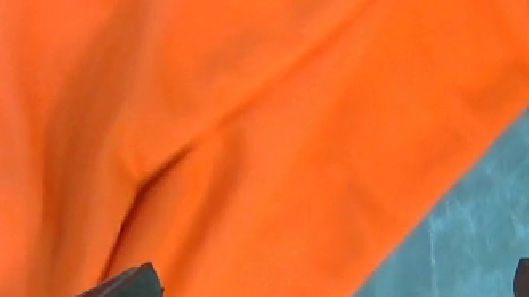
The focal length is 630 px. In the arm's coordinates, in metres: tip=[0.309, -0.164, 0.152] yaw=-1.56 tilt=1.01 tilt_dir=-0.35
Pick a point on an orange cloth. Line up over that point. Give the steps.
Orange cloth: pixel (227, 79)
Going straight down, the gripper lands at: (187, 256)
Offset right in the image: about 0.013 m
Offset up in the image: about 0.074 m
Image right, in the arm's axes = (cos(yaw), sin(yaw)) = (cos(-1.56), sin(-1.56)) = (0.011, -1.000)
Image up, in the arm's axes = (-sin(yaw), cos(yaw)) = (1.000, 0.011)
Move = offset right * image right + offset up * image up = 0.013 * (0.011, -1.000) + 0.074 * (1.000, 0.011) = (0.074, -0.012) m
New position = tip + move = (0.309, -0.164) + (0.074, -0.012) = (0.383, -0.176) m
Length of the move = sqrt(0.074^2 + (-0.012)^2) = 0.075 m
Lined up to begin with (within 0.02 m)? 0.075 >= 0.02, so no
